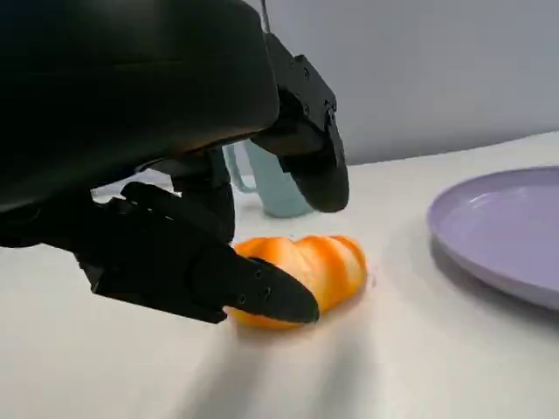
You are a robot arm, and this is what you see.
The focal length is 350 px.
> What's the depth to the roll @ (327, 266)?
21.2 cm.
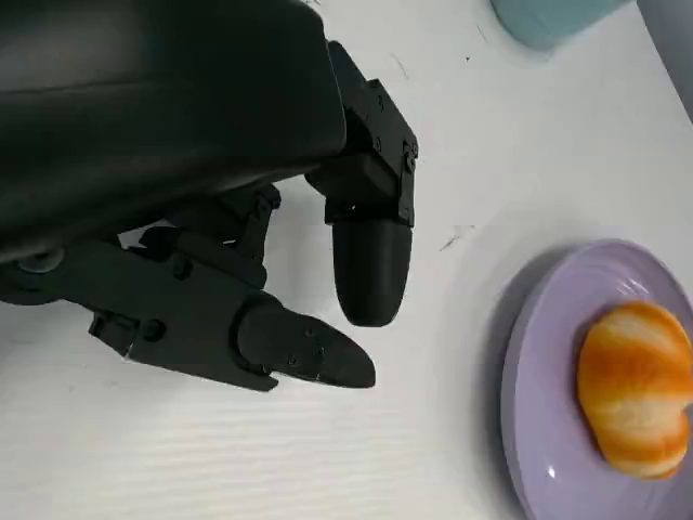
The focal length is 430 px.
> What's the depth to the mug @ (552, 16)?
24.6 cm.
